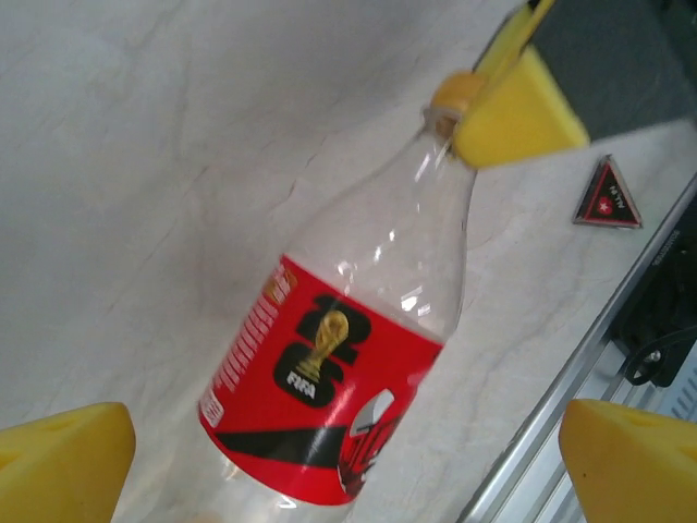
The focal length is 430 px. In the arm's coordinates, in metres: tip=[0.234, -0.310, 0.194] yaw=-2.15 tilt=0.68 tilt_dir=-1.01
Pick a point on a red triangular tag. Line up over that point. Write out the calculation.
Red triangular tag: pixel (607, 194)
Spot straight below the gripper: (305, 399)
Offset right in the picture ≈ 0.281 m
Offset up in the picture ≈ 0.128 m
Picture right, in the arm's axes = (cos(yaw), sin(yaw)) = (cos(-2.15), sin(-2.15)) = (-0.547, -0.837)
Picture up, in the arm's axes = (-sin(yaw), cos(yaw)) = (0.837, -0.547)
Move = offset right · picture right + offset up · picture up = 0.281 · (-0.547, -0.837) + 0.128 · (0.837, -0.547) = (-0.047, -0.305) m
Target = tip + move = (0.234, -0.310) + (-0.047, -0.305) = (0.187, -0.615) m
Length of the move = √((-0.047)² + (-0.305)²) = 0.309 m
Lined up to begin with (within 0.02 m)? 0.309 ≥ 0.02, so no
